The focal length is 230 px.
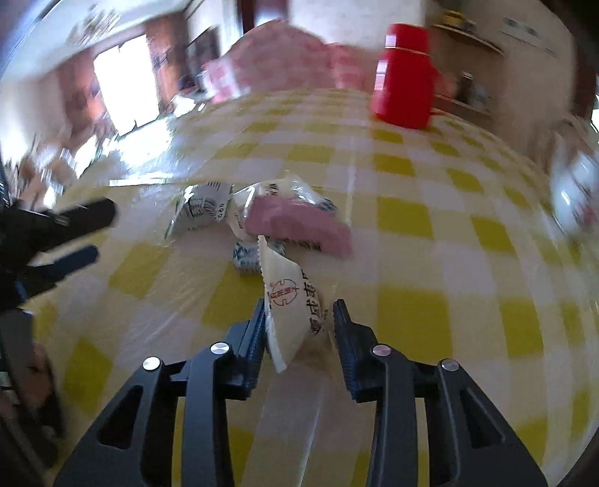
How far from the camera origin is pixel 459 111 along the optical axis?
74.4 centimetres

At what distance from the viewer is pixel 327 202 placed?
0.633ft

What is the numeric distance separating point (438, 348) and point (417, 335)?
0.018 meters

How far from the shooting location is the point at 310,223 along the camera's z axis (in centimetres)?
16.9

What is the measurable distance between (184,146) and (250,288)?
1.104 feet

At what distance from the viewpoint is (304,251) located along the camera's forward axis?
18.0cm

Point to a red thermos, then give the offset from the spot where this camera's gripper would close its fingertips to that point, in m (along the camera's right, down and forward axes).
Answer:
(406, 75), offset (0.203, -0.372, 0.188)

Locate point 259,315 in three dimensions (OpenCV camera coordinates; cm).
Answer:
(-1.9, 3.0, 10.2)

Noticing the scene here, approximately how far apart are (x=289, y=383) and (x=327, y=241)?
103 mm

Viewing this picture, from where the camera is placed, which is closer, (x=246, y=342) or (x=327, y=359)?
(x=246, y=342)

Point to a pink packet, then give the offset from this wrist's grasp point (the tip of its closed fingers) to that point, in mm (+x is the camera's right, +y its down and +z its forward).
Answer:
(300,225), offset (-2, -54, 38)

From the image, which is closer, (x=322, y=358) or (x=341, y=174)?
(x=322, y=358)

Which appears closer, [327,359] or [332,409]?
[332,409]

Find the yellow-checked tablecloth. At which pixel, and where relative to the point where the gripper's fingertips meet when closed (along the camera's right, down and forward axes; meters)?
(404, 217), offset (0.099, -0.067, 0.077)

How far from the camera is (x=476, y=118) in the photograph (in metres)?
0.730

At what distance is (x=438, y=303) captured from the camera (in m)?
0.144

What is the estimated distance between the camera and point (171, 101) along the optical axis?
3484 millimetres

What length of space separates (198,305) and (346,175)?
0.207 meters

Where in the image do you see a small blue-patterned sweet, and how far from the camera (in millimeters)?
(245, 259), 162 millimeters

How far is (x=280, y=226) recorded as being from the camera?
167 mm

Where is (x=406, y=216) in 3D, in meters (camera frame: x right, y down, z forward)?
(0.103, -0.032, 0.208)
